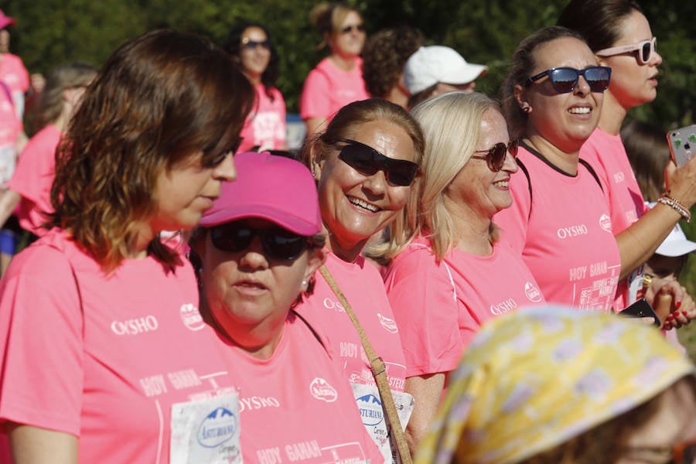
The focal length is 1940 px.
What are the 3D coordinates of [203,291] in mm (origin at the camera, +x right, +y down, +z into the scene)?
(-383, 158, 5121)

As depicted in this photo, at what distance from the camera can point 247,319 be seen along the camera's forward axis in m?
4.99

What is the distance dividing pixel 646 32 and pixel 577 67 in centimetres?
127

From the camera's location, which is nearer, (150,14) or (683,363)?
(683,363)

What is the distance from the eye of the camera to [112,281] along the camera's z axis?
14.9ft

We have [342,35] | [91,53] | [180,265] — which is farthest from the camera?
[91,53]

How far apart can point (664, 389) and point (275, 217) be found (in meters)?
2.23

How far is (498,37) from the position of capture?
19.6m

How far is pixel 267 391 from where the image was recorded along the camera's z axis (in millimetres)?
5121

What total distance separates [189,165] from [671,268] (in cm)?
630

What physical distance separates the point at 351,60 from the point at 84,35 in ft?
56.4

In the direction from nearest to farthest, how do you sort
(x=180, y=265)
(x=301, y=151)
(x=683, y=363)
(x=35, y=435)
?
(x=683, y=363)
(x=35, y=435)
(x=180, y=265)
(x=301, y=151)

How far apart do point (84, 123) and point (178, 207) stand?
0.98 feet

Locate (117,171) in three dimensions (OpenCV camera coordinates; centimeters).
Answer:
(-53, -14, 448)

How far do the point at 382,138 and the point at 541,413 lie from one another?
4.00m

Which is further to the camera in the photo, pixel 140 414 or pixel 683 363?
pixel 140 414

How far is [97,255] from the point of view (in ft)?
14.7

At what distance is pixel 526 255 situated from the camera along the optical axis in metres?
7.96

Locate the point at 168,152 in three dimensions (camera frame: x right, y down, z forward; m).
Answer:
(-0.42, -0.18, 4.50)

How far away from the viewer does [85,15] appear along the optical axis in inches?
1400

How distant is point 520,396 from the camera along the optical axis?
9.04ft

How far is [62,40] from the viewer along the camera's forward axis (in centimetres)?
3359

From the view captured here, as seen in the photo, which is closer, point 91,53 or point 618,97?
point 618,97
